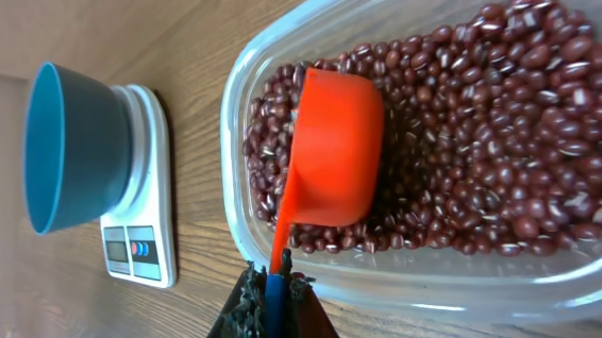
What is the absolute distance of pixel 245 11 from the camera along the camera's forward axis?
0.933 feet

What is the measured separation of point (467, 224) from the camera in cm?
13.8

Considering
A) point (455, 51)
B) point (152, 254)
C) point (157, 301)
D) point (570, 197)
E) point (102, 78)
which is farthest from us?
point (102, 78)

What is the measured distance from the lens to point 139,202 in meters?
0.348

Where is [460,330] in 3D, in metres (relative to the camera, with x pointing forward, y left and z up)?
(0.169, -0.076, -0.077)

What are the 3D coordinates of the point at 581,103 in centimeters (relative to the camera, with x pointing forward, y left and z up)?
(11.2, -8.8, 2.1)

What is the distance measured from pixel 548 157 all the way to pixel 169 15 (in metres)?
0.381

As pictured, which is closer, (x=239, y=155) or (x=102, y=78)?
(x=239, y=155)

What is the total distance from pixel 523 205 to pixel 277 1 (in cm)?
21.8

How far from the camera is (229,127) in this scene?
0.563 feet

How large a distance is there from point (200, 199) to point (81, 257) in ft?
1.188

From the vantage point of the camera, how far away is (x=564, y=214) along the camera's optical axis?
0.110m

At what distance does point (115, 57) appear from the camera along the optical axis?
47.5 centimetres

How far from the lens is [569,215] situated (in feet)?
0.360

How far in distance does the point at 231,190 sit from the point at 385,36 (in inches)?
3.99

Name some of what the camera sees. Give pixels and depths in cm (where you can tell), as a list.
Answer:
- blue bowl (65, 149): 26.6 cm
- orange scoop (336, 147): 11.2 cm
- red-brown beans (499, 134): 13.7 cm
- white scale (141, 248): 35.2 cm
- clear tub (240, 80)

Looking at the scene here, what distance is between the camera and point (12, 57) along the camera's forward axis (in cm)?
77.4
